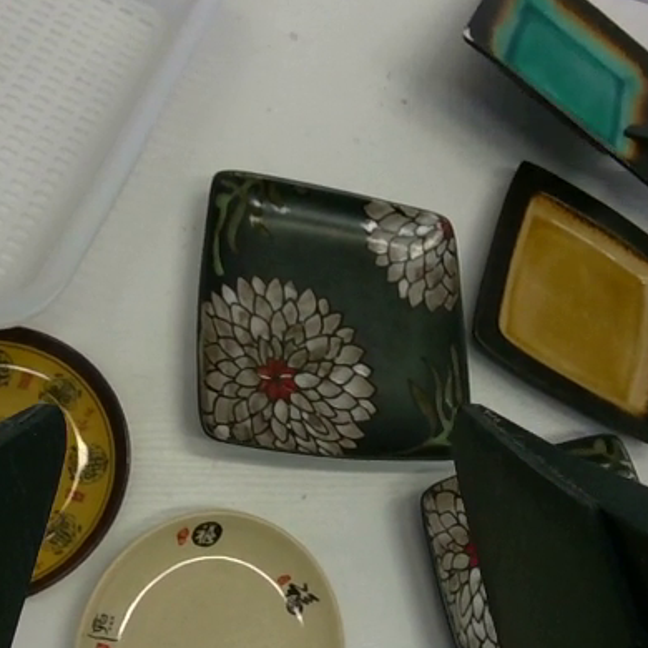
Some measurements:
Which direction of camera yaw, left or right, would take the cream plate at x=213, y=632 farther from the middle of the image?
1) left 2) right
2
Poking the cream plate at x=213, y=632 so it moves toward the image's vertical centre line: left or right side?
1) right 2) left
2
